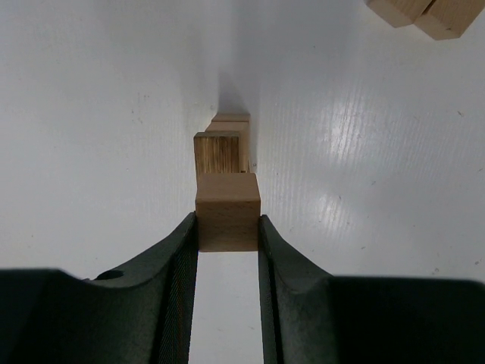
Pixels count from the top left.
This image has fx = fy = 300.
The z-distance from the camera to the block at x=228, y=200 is 13.3 cm.
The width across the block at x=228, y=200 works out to 2.9 cm.
